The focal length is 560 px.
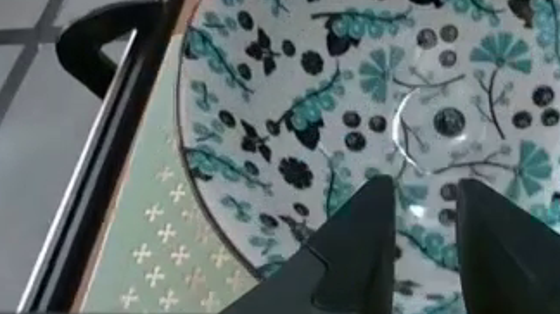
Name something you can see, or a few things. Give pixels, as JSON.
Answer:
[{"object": "patterned bowl", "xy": [464, 88]}]

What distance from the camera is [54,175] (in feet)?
4.916

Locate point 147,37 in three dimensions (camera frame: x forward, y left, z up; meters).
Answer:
(0.476, 0.106, 0.099)

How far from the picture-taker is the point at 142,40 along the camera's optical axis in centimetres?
47.7

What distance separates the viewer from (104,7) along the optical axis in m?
0.469

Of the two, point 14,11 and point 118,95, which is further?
point 14,11

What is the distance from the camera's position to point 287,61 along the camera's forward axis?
15.9cm

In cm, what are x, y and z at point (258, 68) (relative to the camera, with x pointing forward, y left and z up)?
(15.4, 0.5, 2.4)

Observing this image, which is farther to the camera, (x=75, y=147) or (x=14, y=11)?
(x=14, y=11)

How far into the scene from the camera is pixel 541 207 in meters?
0.135

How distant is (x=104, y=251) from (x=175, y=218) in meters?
0.031

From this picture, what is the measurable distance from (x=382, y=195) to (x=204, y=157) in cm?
5.4

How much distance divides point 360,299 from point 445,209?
90mm

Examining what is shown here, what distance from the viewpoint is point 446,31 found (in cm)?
15.8

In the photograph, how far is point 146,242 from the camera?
22.3 cm

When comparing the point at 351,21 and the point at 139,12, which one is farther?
the point at 139,12

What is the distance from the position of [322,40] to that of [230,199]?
57mm

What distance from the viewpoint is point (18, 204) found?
4.923 feet
